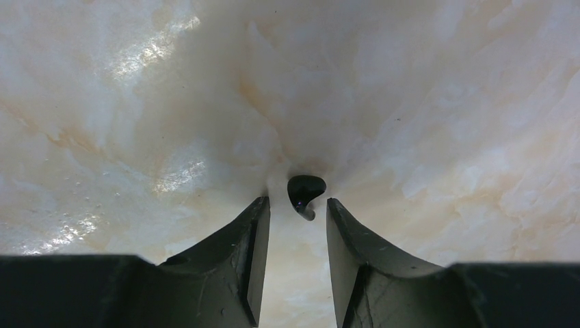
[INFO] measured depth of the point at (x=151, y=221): 145 millimetres
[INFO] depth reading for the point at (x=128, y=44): 103 millimetres
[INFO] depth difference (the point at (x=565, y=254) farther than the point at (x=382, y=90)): 107 millimetres
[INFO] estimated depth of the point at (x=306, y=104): 127 millimetres
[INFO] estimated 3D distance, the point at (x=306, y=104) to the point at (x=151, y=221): 95 millimetres
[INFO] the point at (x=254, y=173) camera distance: 142 millimetres
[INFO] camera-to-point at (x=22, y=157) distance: 117 millimetres
